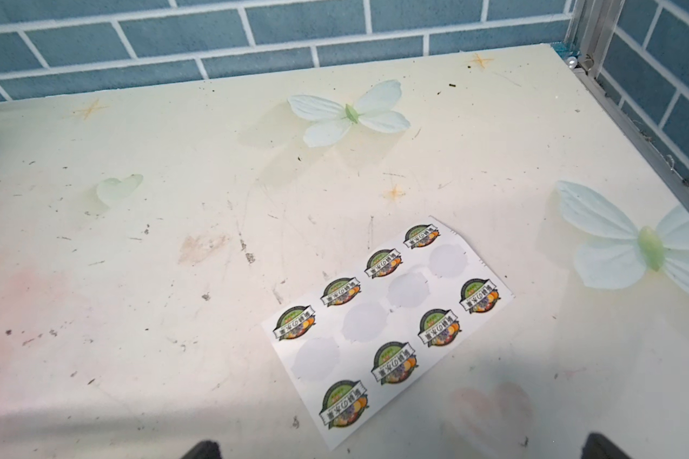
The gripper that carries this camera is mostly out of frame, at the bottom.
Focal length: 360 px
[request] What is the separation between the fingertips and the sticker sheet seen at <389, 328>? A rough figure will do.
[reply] Roughly 10 cm.
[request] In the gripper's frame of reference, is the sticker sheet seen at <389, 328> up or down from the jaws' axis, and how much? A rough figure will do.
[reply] Down by 4 cm.
